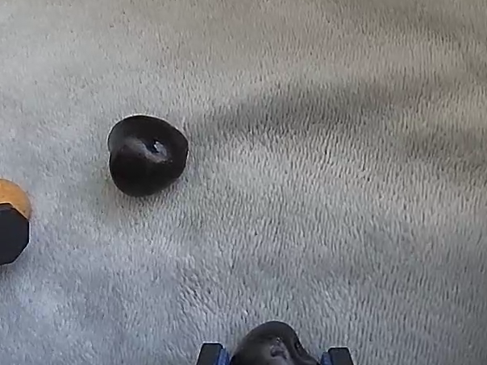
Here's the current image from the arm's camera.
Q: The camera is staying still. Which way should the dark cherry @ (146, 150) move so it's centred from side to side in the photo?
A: right
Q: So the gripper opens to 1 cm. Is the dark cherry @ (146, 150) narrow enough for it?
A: no
